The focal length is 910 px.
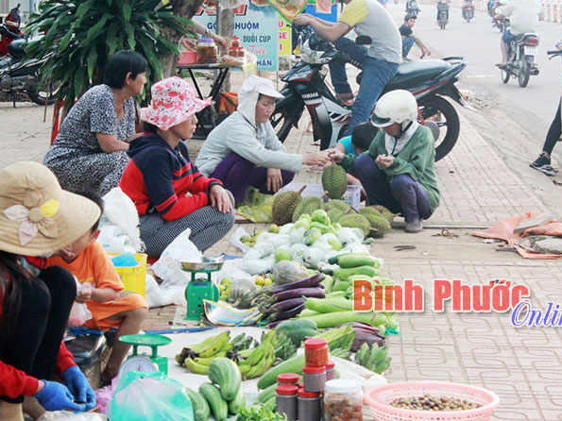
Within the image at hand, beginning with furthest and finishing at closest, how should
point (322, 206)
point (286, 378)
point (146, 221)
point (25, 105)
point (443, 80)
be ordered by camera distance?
point (25, 105) > point (443, 80) > point (322, 206) > point (146, 221) > point (286, 378)

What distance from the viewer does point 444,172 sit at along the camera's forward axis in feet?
33.6

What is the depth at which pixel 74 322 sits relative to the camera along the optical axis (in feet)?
13.4

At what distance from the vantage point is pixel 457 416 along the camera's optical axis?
11.9 ft

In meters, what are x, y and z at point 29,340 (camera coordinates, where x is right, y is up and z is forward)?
(-0.92, -0.48, 3.32)

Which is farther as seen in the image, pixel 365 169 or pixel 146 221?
pixel 365 169

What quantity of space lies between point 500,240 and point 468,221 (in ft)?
2.27

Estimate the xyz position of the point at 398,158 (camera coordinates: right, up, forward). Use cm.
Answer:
(95, 42, 742)

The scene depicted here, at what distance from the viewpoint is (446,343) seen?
16.5 ft

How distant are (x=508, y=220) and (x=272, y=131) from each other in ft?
6.83

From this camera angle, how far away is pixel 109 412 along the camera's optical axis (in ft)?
12.1

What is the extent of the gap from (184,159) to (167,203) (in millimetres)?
401

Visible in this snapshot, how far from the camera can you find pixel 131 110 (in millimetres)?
6859

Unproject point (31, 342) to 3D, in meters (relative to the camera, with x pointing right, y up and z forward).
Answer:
(-0.92, -0.48, 3.33)

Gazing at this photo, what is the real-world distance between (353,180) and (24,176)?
4.90 meters

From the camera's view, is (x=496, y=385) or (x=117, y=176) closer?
(x=496, y=385)

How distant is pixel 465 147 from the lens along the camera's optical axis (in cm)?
1188

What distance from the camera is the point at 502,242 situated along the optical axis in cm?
726

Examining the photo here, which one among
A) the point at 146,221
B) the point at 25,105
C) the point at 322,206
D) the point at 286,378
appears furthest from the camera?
the point at 25,105

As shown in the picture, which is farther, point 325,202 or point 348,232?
point 325,202

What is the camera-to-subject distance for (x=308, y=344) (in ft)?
12.1

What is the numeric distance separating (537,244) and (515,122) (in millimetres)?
8113

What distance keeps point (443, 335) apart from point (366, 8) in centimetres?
517
